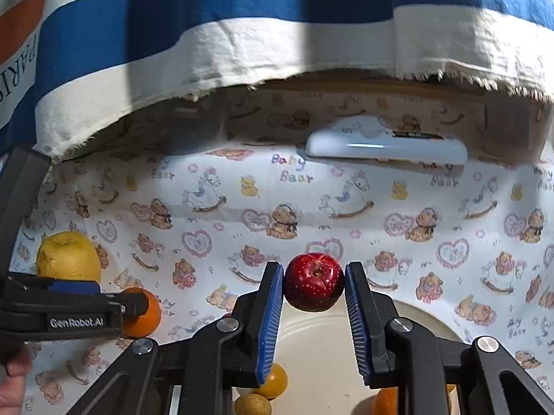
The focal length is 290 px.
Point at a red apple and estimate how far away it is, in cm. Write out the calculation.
Position in the image: (314, 280)
Edges: (313, 252), (313, 311)
Size in the image = 311 - 252 = 59 px
Actual size: about 2.6 cm
Depth = focal length * actual size / size in the image = 290 * 2.6 / 59 = 12.8 cm
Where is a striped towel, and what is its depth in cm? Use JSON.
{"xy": [151, 3], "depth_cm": 17.2}
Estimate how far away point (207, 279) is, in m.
0.287
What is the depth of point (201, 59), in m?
0.165
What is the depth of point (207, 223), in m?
0.271
